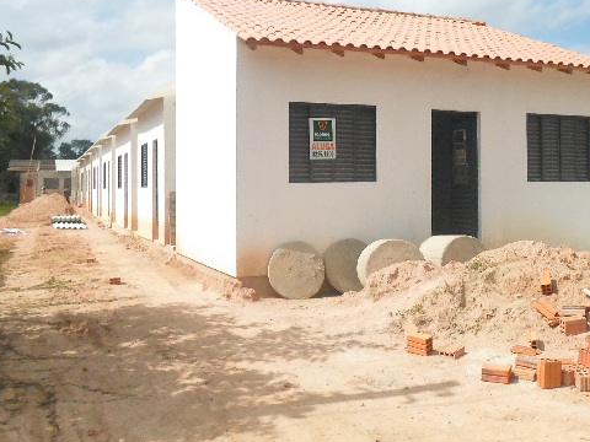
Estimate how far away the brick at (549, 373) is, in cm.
491.6
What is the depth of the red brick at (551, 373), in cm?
491.6
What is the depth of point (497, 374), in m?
4.812
